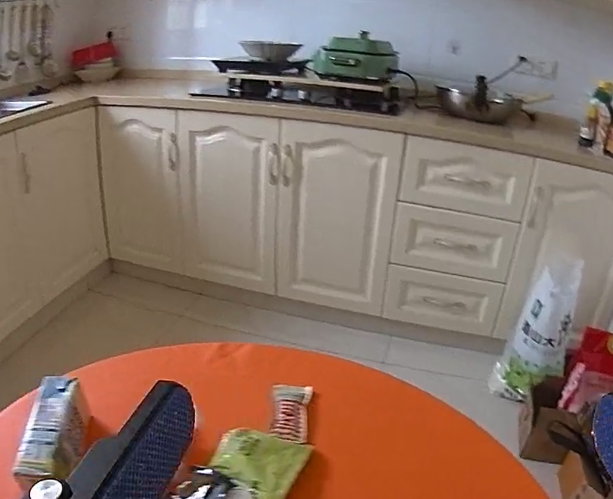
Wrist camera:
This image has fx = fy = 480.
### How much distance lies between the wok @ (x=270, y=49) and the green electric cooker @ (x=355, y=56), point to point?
1.2 ft

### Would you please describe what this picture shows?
The picture shows a kitchen with cream-white cabinets and cookware on the counter, seen from above an orange round table holding a drink carton and snack packets, with dark gripper parts at the bottom edge and right side.

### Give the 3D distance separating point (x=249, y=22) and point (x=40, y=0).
3.7 ft

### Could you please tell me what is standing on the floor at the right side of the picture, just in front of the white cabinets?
It is a white plastic bag with dark writing and some green on it.

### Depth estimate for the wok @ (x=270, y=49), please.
5.9 ft

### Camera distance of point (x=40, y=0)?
6.5 ft

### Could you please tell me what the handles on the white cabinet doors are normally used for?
They are normally used for pulling the cabinet doors open and closed.

